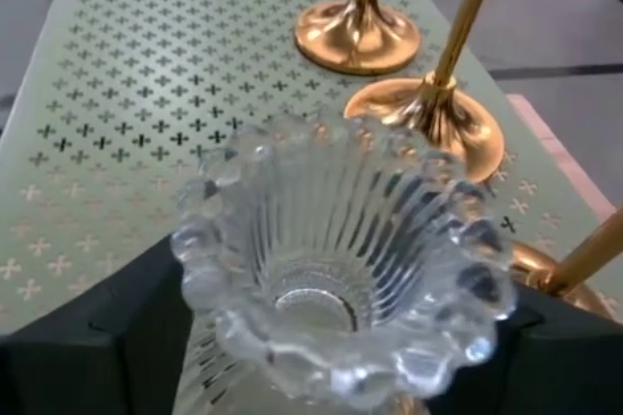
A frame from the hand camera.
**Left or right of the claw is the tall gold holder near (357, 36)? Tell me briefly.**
Looks like right.

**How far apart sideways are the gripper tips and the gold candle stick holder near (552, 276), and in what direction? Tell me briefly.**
66 millimeters to the right or so.

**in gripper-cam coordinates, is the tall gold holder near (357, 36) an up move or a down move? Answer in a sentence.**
Head up to aim at the tall gold holder near (357, 36).

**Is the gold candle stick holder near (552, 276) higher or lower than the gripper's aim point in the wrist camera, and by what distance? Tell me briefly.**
Estimate: 8 millimeters down.

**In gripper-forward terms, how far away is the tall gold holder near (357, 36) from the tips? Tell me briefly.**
Approximately 137 millimeters.

